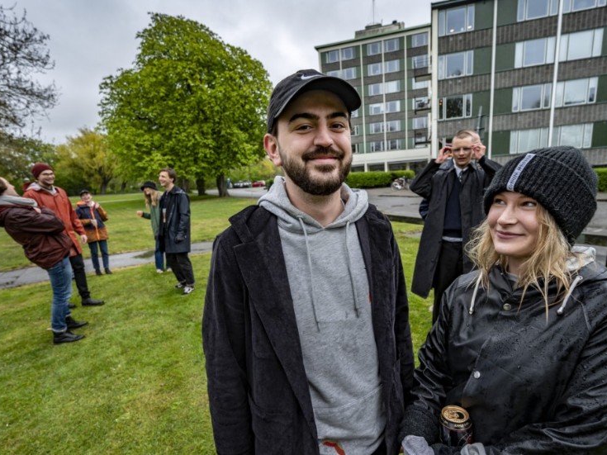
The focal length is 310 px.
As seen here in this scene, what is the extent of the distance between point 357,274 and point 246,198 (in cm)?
2854

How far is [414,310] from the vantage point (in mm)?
4596

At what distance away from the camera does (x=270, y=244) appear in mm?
1399

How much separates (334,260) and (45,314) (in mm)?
6326

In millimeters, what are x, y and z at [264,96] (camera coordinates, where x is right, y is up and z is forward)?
(-3275, 11476, 27408)

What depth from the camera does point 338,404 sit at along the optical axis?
141cm

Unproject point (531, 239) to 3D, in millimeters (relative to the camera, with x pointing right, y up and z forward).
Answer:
(1032, -56, 1345)

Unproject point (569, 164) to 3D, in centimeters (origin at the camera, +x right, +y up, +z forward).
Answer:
(116, 27, 129)

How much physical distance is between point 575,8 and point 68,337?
1211 inches

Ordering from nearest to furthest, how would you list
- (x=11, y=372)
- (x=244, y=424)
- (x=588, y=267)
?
(x=588, y=267) → (x=244, y=424) → (x=11, y=372)

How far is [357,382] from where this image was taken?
144 centimetres

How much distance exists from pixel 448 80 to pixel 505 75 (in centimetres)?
386

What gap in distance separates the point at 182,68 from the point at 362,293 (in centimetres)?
2785

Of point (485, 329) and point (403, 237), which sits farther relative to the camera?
point (403, 237)

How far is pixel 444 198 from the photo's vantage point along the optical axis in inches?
134

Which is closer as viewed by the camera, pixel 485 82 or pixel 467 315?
pixel 467 315

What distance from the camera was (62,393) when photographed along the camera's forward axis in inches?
137

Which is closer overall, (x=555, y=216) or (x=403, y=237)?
(x=555, y=216)

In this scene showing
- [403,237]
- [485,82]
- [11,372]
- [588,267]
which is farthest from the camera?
[485,82]

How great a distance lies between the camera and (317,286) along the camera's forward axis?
4.71 ft

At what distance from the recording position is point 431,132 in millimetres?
25779

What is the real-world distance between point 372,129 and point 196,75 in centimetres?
2760

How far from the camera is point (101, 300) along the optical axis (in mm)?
5900
